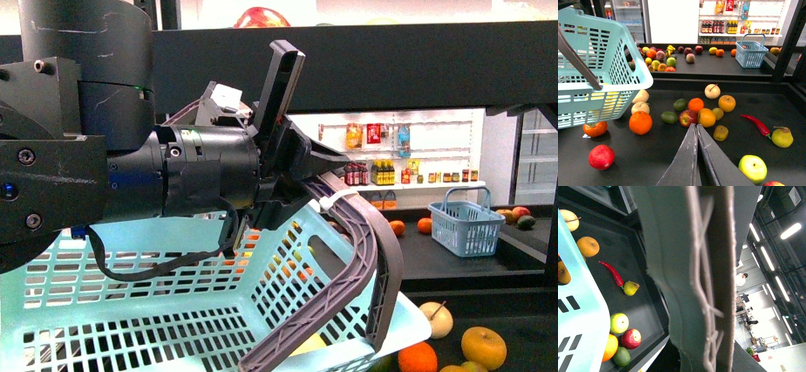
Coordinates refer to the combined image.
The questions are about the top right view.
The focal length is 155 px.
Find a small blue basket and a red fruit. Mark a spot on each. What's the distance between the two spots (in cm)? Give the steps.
Small blue basket: at (750, 51), depth ≈ 132.2 cm
Red fruit: at (601, 157), depth ≈ 49.9 cm
Offset in the image plane ≈ 103.3 cm
Depth offset = 132.2 − 49.9 = 82.3 cm
Total distance = √(offset in the image plane² + depth offset²) = √(103.3² + 82.3²) = 132.1 cm
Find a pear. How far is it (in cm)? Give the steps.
Location: (782, 137)
Edges: (778, 128), (786, 147)
Apparent span = √((786 − 778)² + (147 − 128)²) = 21 px
Physical span ≈ 7.6 cm
Depth = focal length × physical span / apparent span = 155 × 7.6 / 21 = 56.1 cm
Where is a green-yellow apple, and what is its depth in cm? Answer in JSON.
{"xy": [752, 168], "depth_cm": 47.4}
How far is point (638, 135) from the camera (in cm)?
66.5
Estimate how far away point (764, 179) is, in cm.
50.8
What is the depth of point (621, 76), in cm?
48.8
